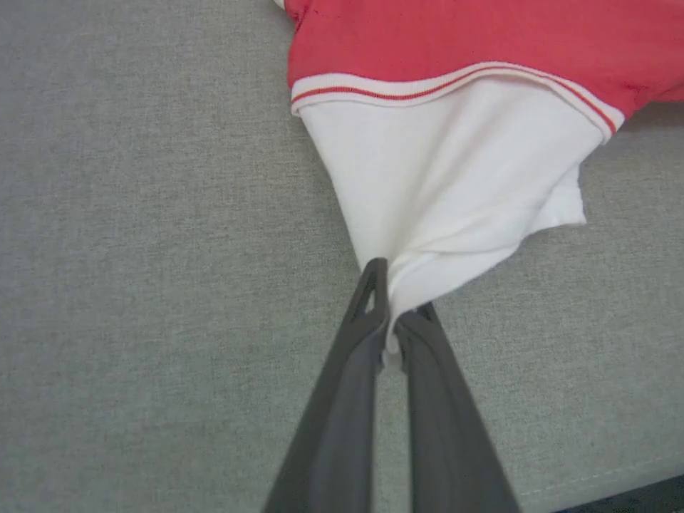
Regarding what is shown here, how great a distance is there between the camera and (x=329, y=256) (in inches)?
6.59

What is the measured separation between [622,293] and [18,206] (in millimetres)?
302

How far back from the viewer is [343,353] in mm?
72

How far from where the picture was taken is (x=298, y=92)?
0.567 feet

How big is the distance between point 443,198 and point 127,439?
16.6 centimetres

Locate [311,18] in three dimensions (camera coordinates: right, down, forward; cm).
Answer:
(-1.7, -12.9, 18.4)

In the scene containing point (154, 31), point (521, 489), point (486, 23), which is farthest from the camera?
point (154, 31)

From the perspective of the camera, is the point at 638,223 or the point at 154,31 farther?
the point at 154,31

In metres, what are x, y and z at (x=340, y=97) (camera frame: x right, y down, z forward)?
(-0.001, -0.079, 0.170)

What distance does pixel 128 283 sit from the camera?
16.6 cm

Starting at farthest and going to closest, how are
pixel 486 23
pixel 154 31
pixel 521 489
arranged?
pixel 154 31
pixel 486 23
pixel 521 489

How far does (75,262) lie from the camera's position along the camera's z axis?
0.552 feet

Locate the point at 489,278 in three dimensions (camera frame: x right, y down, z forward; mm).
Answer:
(72, 10, 164)

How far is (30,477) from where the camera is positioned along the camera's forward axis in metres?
0.152

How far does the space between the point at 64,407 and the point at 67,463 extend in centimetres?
2.3

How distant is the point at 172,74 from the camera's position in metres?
0.191

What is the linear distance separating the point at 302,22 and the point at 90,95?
0.119 m

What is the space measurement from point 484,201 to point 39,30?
26.7 cm

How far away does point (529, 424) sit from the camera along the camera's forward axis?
6.12 inches

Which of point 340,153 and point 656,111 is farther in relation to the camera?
point 656,111

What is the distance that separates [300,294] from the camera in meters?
0.164

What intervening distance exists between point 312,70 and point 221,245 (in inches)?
3.90
